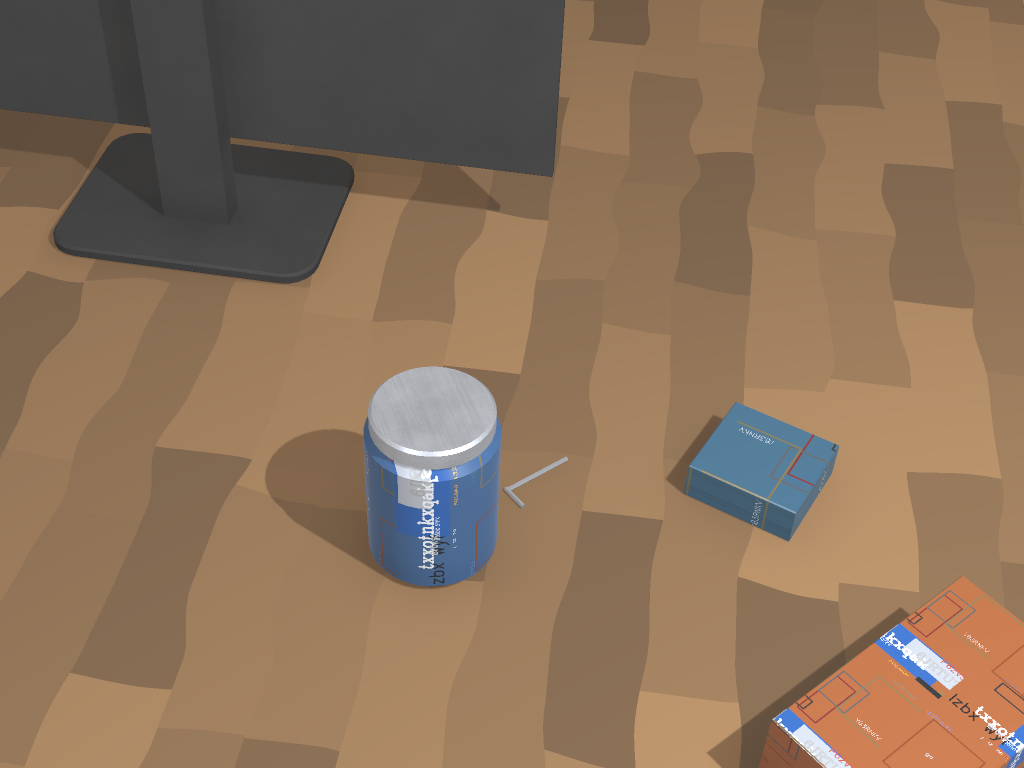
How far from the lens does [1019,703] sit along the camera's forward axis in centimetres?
81.4

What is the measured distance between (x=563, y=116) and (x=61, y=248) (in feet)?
1.535

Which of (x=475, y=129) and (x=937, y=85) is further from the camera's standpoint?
(x=937, y=85)

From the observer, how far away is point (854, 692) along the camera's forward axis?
0.815 meters

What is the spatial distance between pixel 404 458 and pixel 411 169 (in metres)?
0.478

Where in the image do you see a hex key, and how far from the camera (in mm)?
(530, 478), 1011 mm

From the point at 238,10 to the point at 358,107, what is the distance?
0.376ft

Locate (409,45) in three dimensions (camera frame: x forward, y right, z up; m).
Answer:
(1.085, -0.076, 0.252)

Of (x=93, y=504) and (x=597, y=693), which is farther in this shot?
(x=93, y=504)

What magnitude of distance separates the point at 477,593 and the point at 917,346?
42.1cm

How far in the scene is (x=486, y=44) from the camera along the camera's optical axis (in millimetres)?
1074

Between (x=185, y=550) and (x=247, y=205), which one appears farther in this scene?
(x=247, y=205)

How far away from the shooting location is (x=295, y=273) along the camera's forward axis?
3.787 ft

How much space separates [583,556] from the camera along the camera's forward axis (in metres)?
0.965

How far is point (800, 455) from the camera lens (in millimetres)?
999

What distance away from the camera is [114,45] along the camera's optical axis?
112.7cm

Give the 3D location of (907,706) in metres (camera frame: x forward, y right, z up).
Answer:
(0.810, 0.220, -0.179)

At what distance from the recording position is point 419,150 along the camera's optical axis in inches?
45.19

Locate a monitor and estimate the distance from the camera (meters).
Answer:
(273, 91), 1.132 meters
